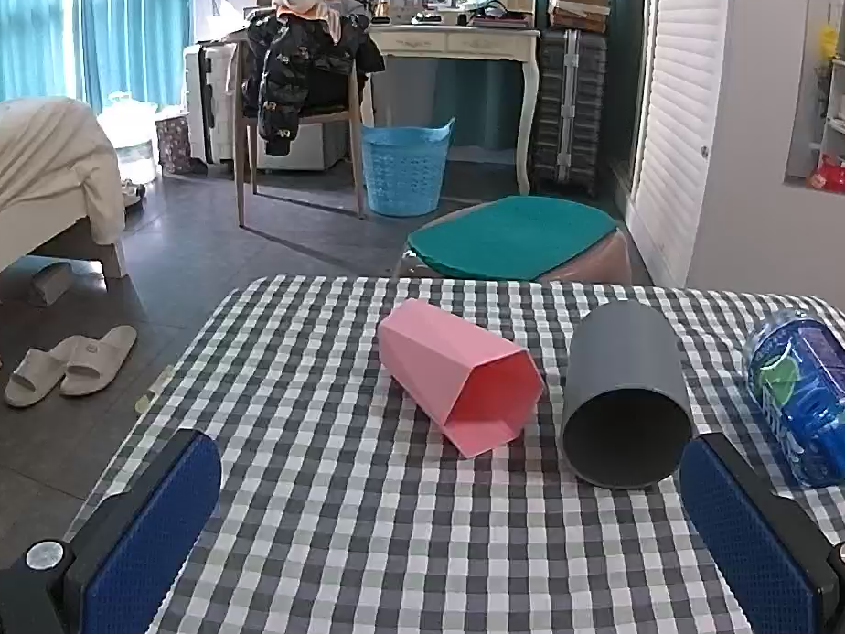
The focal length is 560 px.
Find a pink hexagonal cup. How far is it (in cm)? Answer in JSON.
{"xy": [456, 377], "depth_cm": 28.9}
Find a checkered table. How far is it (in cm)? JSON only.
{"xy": [432, 610], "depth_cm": 21.6}
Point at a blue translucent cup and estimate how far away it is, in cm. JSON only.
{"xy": [818, 397], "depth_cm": 27.1}
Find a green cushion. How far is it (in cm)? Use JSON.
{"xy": [516, 221], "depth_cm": 77.5}
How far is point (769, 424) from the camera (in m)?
0.314
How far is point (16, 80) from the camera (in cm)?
237.8
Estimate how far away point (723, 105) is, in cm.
110.1
